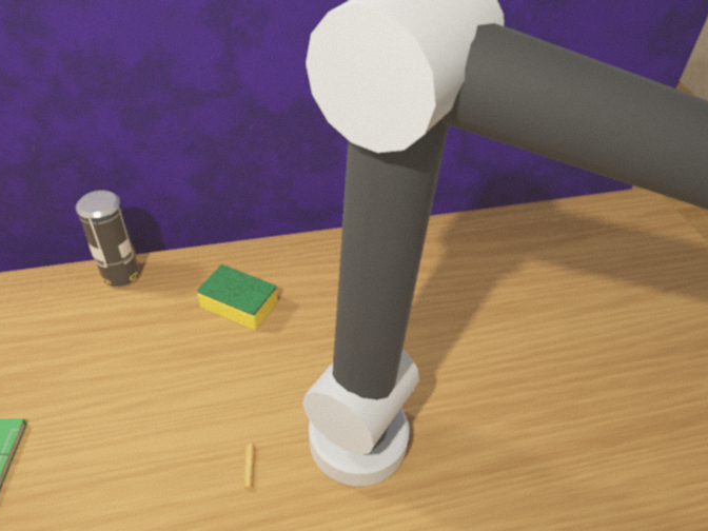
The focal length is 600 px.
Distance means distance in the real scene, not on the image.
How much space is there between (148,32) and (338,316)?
45.6 cm

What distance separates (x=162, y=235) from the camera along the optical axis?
944mm

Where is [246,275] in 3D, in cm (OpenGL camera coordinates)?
(-14.7, -1.4, -81.8)

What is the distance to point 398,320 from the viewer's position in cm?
49.6

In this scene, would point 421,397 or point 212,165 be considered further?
point 212,165

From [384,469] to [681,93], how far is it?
0.442 m

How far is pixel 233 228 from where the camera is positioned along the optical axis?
3.175ft

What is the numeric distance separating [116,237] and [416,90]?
0.578 metres

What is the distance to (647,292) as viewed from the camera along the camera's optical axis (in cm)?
87.2

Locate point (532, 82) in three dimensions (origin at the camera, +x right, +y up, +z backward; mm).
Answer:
(100, 103, -342)

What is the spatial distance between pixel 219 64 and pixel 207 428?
1.489ft

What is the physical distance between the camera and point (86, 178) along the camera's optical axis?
844 mm

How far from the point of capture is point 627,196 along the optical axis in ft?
3.394

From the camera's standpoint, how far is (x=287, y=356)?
76.5 centimetres

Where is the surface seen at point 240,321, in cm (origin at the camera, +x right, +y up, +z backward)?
(-15.0, -7.5, -79.5)

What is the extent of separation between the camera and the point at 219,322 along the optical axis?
80.1 cm

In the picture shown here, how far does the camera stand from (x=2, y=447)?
647mm

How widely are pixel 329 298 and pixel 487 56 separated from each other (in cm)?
54.0

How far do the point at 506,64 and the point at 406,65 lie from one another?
0.211 feet
